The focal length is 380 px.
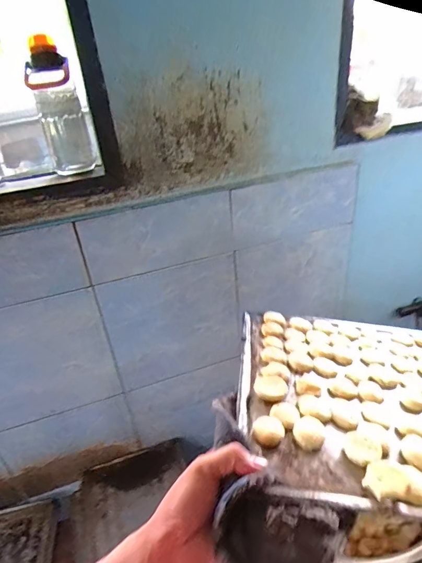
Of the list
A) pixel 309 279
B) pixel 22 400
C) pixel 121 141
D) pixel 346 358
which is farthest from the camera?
pixel 309 279

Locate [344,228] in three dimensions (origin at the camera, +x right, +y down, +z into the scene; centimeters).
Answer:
(42.9, -17.0, 120.2)

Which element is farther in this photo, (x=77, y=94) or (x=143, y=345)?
(x=143, y=345)

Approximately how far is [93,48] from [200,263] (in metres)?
0.57

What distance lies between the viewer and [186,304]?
114.5 centimetres

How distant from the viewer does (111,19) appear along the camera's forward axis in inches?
30.14

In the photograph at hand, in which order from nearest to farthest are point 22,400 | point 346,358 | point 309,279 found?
point 346,358
point 22,400
point 309,279

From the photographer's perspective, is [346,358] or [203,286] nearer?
[346,358]

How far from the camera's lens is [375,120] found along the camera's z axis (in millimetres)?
1032

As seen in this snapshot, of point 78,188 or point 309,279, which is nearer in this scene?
point 78,188

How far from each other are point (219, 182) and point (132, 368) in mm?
631

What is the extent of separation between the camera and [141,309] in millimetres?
1097

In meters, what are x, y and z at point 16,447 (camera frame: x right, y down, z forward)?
(-0.601, 0.514, 1.160)

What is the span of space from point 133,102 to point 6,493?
1250mm

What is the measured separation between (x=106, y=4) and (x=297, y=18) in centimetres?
42.6

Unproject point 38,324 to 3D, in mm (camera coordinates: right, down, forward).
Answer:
(-461, 115, 1002)

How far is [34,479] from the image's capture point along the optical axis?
1239 millimetres

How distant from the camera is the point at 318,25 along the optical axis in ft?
2.90

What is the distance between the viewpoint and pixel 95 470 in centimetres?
129.2

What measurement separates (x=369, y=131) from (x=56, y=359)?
1.10m

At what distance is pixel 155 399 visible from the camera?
49.59 inches

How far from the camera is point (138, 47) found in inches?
31.57

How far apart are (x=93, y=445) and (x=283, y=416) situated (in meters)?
1.07
